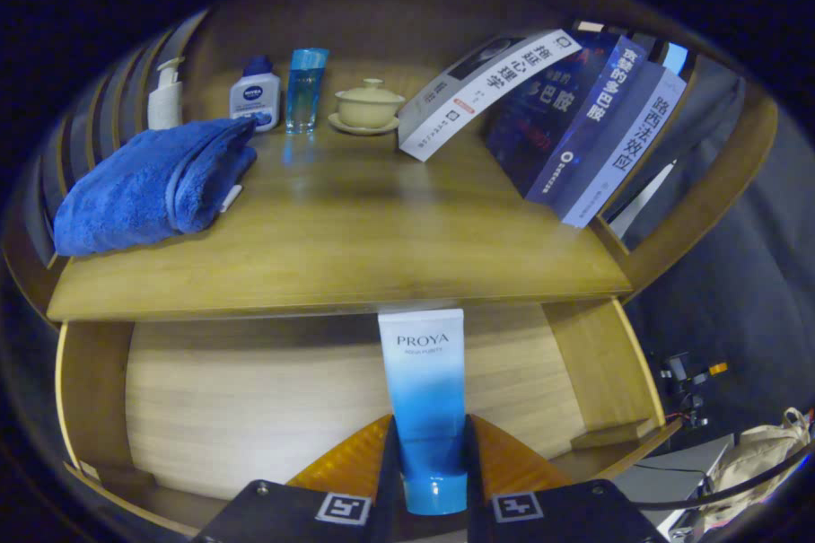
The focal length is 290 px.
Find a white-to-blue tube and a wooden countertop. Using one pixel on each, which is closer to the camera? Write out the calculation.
White-to-blue tube: pixel (425, 398), depth ≈ 13.3 cm
Wooden countertop: pixel (356, 245), depth ≈ 18.1 cm
Comparison: 13.3 < 18.1
Answer: white-to-blue tube
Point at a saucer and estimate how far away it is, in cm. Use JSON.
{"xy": [363, 131], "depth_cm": 26.7}
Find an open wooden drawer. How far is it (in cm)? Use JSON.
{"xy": [240, 398], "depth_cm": 19.2}
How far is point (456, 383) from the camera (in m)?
0.136
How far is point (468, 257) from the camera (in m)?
0.200
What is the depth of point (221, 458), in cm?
15.7
